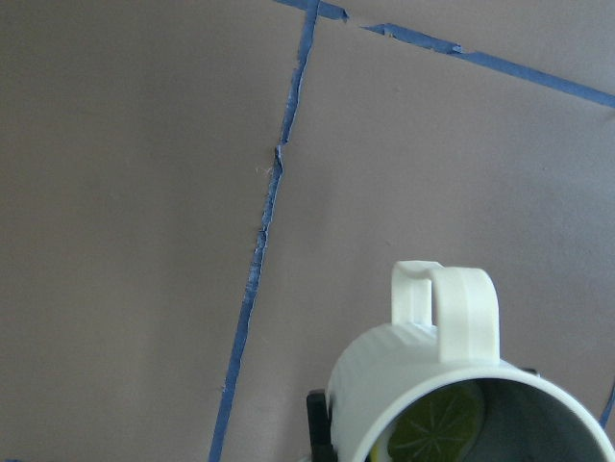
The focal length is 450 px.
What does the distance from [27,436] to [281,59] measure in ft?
1.161

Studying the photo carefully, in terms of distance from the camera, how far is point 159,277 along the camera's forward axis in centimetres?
34.8

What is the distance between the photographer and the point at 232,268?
14.10 inches

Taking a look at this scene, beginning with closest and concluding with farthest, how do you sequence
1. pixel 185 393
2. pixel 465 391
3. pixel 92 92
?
pixel 465 391, pixel 92 92, pixel 185 393

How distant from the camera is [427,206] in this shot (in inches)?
15.03

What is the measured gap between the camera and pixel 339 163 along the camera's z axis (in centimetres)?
35.9

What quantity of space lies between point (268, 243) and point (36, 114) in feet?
0.619

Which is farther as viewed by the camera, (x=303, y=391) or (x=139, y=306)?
(x=303, y=391)

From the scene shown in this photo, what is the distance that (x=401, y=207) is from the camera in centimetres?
37.7

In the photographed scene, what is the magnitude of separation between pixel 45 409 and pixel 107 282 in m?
0.114

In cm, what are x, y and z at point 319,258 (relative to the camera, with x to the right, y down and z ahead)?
(1.0, 2.1, 37.1)

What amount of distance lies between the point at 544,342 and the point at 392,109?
272 millimetres

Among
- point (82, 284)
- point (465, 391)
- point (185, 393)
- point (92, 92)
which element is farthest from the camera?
point (185, 393)

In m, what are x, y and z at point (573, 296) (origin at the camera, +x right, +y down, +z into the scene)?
(0.256, 0.061, 0.430)

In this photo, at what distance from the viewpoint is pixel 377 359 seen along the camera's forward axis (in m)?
0.210

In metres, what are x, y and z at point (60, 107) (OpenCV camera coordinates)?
(-0.173, -0.088, 0.311)

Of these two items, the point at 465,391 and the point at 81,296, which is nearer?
the point at 465,391

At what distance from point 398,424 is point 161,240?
21.9 cm

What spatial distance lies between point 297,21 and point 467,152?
175mm

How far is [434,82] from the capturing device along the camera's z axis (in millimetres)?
362

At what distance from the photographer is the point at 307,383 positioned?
15.41 inches

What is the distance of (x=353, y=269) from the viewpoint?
0.379 m
